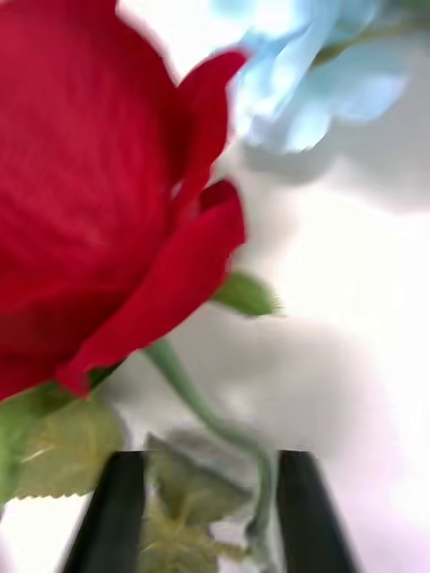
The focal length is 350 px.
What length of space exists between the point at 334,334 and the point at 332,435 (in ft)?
0.116

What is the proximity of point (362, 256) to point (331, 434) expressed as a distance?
0.063 m

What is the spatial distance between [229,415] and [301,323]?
0.130 ft

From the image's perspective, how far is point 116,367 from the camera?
0.378ft

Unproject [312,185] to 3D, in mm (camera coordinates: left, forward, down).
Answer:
(-34, 121, -35)

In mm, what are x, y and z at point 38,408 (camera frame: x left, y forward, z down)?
(53, 105, 37)

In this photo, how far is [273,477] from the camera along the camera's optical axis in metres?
0.119

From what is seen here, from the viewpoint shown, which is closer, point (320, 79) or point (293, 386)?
point (320, 79)

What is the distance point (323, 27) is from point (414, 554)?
169 millimetres

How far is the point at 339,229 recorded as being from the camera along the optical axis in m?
0.122

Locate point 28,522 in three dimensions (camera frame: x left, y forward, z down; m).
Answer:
(0.060, 0.113, 0.077)

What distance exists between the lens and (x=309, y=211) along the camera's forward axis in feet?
0.397

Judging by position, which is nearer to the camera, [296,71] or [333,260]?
[296,71]

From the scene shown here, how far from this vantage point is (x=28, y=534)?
113mm

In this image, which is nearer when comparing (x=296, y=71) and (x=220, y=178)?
(x=296, y=71)

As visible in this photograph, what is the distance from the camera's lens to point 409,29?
124mm

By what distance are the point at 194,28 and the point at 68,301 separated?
100 millimetres

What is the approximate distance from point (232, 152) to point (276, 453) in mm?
104

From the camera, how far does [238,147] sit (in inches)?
4.68

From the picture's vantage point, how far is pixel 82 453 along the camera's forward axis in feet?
0.349

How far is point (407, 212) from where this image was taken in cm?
12.4
